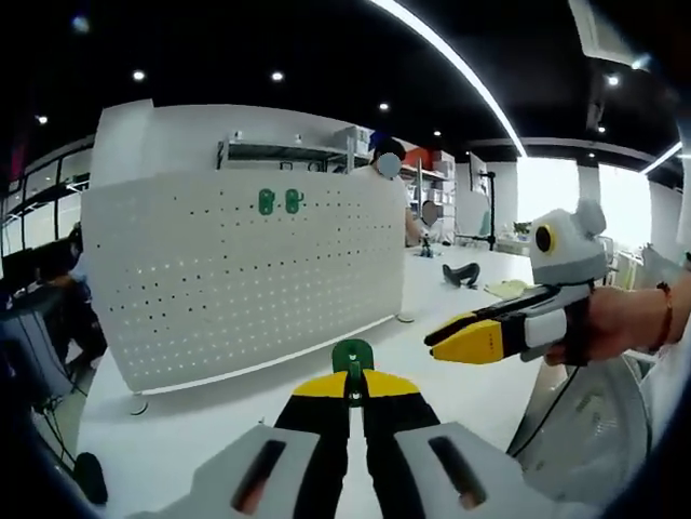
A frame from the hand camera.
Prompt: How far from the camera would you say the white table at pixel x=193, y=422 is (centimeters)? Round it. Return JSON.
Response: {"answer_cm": 23}

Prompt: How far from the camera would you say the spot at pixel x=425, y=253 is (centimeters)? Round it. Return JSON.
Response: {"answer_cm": 151}

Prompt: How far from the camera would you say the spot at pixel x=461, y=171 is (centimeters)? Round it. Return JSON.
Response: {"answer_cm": 476}

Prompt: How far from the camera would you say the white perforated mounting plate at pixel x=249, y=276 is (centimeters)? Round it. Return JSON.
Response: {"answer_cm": 37}

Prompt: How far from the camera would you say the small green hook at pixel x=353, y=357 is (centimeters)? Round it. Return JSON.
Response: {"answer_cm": 13}

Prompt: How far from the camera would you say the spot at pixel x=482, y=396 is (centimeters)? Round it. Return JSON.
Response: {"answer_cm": 30}

